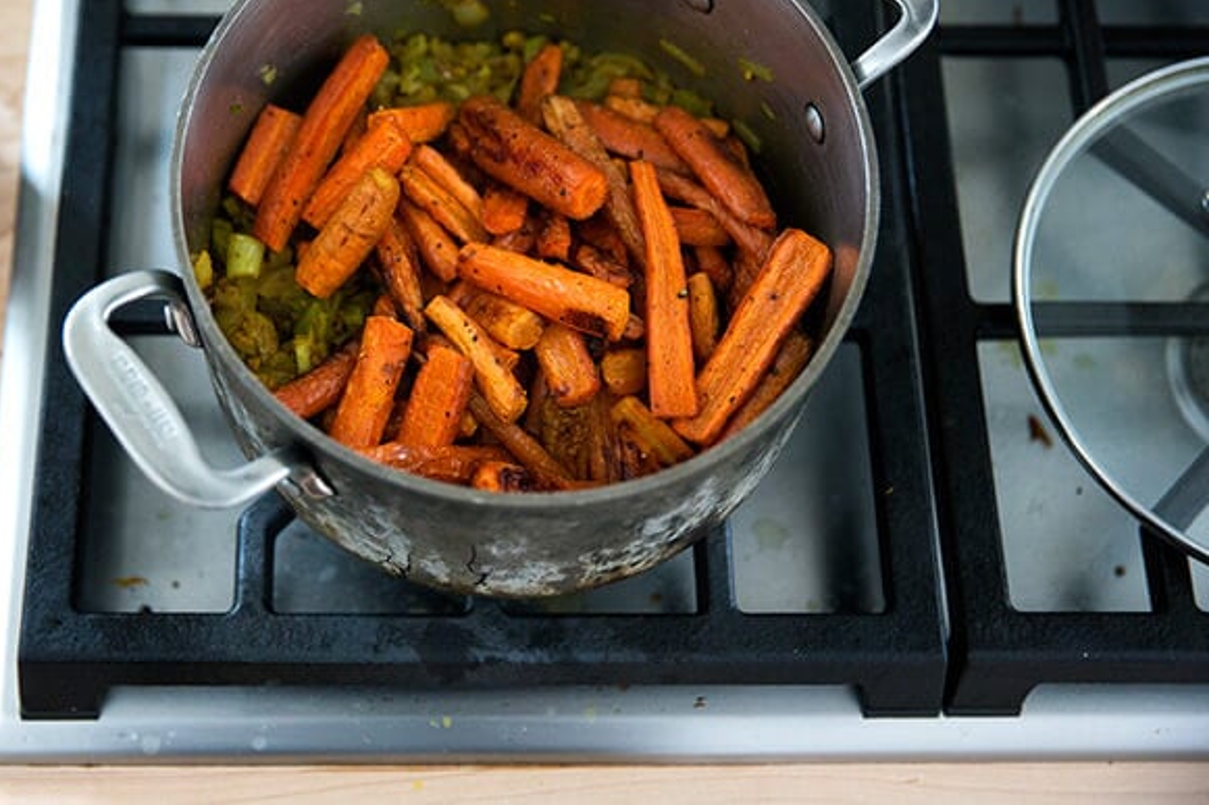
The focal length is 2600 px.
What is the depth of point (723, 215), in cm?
104.0
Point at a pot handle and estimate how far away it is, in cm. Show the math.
Pixel: (152, 400)
Opposite edges: (84, 296), (232, 506)
Size in the image = √((232 - 84)² + (506 - 296)²) = 257 px
Real size ≈ 8.6 cm
Depth = focal length · real size / size in the image = 2600 · 8.6 / 257 = 87.0 cm
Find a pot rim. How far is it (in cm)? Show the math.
Pixel: (581, 494)
Opposite edges: (169, 194), (875, 238)
Size in the image = √((875 - 169)² + (238 - 194)²) = 707 px
Real size ≈ 23.7 cm
Depth = focal length · real size / size in the image = 2600 · 23.7 / 707 = 87.2 cm
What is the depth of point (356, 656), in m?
1.007
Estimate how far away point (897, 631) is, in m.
1.013
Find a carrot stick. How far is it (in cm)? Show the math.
Pixel: (664, 300)
Opposite edges: (646, 161), (677, 414)
Size in the image = √((677 - 646)² + (414 - 161)²) = 255 px
Real size ≈ 9.8 cm
Depth = focal length · real size / size in the image = 2600 · 9.8 / 255 = 99.9 cm
